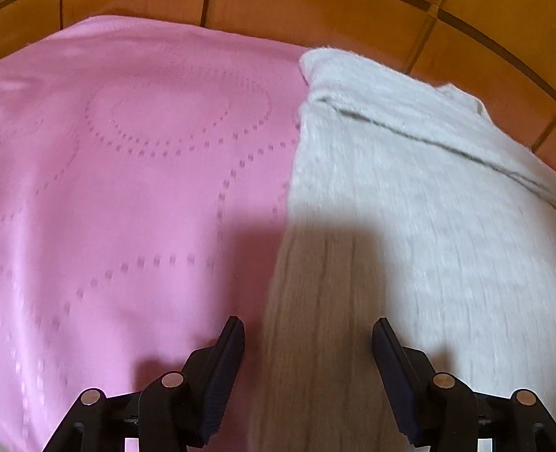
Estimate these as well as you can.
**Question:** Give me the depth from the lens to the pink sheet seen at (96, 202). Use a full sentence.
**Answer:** In camera coordinates, the pink sheet seen at (96, 202) has a depth of 135 millimeters.

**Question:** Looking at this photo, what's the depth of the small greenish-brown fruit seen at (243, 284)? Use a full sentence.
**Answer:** I can't tell, because I don't see any small greenish-brown fruit.

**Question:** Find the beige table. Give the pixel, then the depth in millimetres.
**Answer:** No beige table in view, so I can't say.

